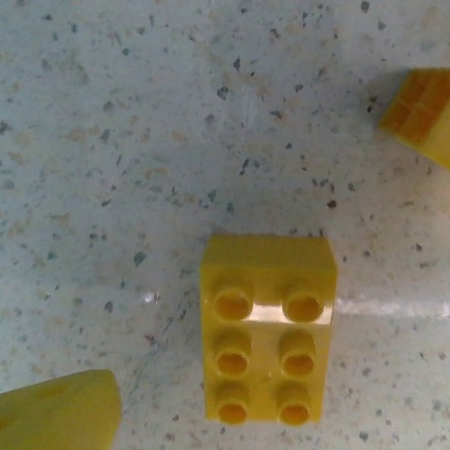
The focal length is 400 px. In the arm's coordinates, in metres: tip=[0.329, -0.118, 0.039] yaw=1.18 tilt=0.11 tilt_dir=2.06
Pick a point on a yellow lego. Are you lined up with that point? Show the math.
Yellow lego: at (268, 341)
Spot straight below the gripper: (290, 373)
Offset right in the image ≈ -0.005 m
Offset up in the image ≈ 0.008 m
Image right, in the arm's axes = (cos(yaw), sin(yaw)) = (cos(1.18), sin(1.18)) = (0.381, 0.925)
Image up, in the arm's axes = (-sin(yaw), cos(yaw)) = (-0.925, 0.381)
Move = offset right * image right + offset up * image up = -0.005 * (0.381, 0.925) + 0.008 * (-0.925, 0.381) = (-0.009, -0.002) m
Goal = tip + move = (0.329, -0.118) + (-0.009, -0.002) = (0.320, -0.120) m
Length of the move = sqrt((-0.009)^2 + (-0.002)^2) = 0.009 m
Lined up (within 0.02 m)? 0.009 < 0.02, so yes
